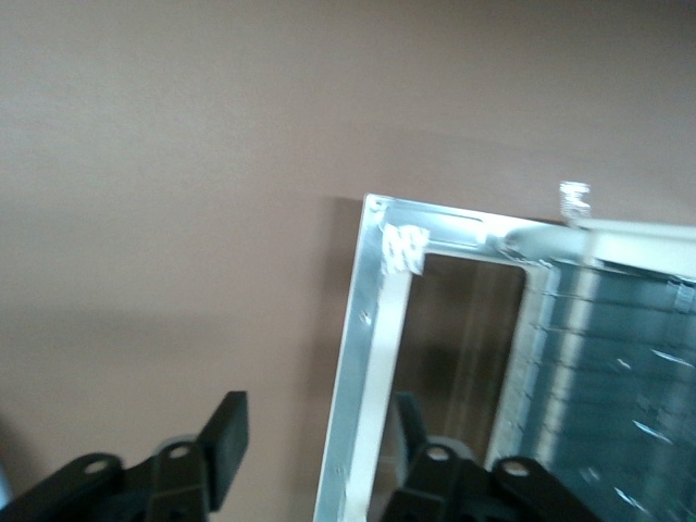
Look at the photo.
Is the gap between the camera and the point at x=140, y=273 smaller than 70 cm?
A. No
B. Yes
B
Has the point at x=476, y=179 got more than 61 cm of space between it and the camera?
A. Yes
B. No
B
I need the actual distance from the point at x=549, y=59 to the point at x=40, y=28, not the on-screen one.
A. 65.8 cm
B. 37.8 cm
B
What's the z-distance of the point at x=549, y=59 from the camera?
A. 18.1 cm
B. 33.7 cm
B
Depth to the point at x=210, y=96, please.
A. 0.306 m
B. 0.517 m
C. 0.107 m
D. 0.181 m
A
